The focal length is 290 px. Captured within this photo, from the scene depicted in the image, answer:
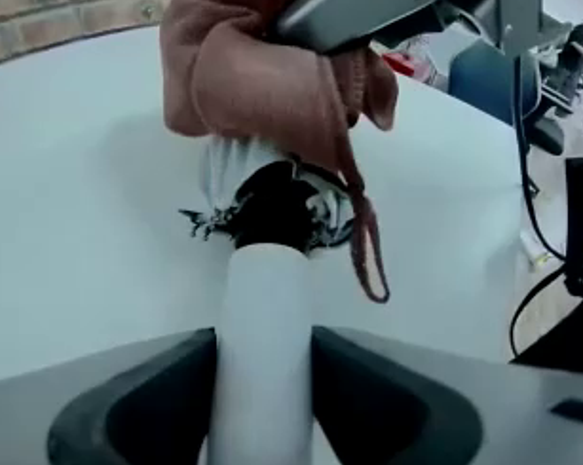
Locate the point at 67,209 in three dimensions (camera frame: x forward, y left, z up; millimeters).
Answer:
(143, 134, 10)

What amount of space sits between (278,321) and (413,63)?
1.719 m

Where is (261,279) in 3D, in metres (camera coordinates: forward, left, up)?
(0.114, 0.012, -0.019)

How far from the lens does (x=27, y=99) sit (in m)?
0.209

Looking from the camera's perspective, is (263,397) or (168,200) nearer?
(263,397)

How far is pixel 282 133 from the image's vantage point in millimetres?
100

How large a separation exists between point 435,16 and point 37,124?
0.318m

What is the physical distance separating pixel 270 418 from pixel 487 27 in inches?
8.02

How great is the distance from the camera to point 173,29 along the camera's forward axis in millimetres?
104

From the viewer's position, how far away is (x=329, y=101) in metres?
0.092

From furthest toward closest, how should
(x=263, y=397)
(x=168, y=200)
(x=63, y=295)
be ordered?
(x=168, y=200) > (x=63, y=295) > (x=263, y=397)

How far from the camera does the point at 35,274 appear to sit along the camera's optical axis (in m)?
0.116

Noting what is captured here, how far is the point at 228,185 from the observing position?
0.408 ft

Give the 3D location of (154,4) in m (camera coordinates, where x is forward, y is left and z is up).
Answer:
(0.389, 0.247, 0.415)

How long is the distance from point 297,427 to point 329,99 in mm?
113

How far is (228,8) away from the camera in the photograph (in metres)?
0.097

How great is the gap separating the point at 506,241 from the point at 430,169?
0.086m

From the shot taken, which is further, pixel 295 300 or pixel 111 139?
pixel 111 139

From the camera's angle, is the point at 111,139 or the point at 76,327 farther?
the point at 111,139

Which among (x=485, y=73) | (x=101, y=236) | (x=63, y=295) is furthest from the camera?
(x=485, y=73)

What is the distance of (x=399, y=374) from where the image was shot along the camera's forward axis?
76 millimetres

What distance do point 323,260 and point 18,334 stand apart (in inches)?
6.15

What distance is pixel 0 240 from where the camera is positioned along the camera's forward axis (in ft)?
0.391
